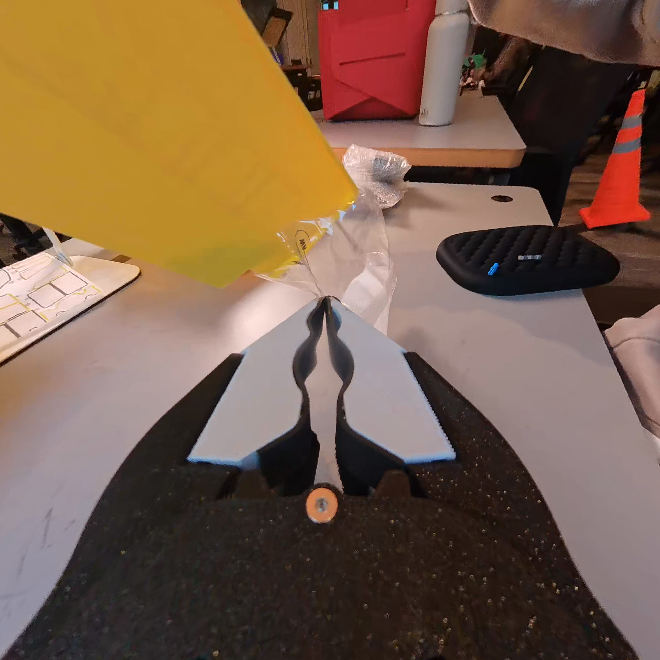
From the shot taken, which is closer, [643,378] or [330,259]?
[330,259]

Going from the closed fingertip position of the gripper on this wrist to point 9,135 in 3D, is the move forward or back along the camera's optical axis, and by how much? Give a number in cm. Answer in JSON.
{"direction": "back", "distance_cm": 7.2}

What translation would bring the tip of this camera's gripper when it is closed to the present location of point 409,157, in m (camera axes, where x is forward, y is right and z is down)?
(0.424, 0.165, -0.345)

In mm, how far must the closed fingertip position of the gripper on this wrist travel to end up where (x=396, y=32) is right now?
990

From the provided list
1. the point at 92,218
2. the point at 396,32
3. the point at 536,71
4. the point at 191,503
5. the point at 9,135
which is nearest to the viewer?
the point at 191,503

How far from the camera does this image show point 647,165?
2604 mm

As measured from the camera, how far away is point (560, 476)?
16.8 centimetres

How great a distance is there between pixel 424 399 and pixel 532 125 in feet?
4.006

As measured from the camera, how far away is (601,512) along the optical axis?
0.154 metres

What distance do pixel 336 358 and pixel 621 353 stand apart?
0.885 ft

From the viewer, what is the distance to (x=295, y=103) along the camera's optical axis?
0.099m

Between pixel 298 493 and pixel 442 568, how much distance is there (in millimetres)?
146

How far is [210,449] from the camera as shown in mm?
66

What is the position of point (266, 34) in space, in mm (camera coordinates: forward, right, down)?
(2601, -599, -2772)

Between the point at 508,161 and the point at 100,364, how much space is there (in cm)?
70.9

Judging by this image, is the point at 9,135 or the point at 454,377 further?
the point at 454,377

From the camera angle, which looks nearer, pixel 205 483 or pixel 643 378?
pixel 205 483

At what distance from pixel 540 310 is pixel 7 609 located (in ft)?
1.407

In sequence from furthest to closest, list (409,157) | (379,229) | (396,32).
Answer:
(396,32), (409,157), (379,229)

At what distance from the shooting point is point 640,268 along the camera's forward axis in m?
1.496

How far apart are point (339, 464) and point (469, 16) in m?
0.979

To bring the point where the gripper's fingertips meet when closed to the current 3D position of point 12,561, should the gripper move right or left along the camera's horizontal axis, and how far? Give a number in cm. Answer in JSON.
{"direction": "left", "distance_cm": 17.7}

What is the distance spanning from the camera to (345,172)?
0.432 ft

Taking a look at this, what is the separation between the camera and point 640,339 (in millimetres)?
225

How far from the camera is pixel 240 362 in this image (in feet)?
0.304

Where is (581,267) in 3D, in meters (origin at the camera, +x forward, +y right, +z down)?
(0.295, 0.267, -0.067)

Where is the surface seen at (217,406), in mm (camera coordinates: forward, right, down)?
(77, -31, 21)
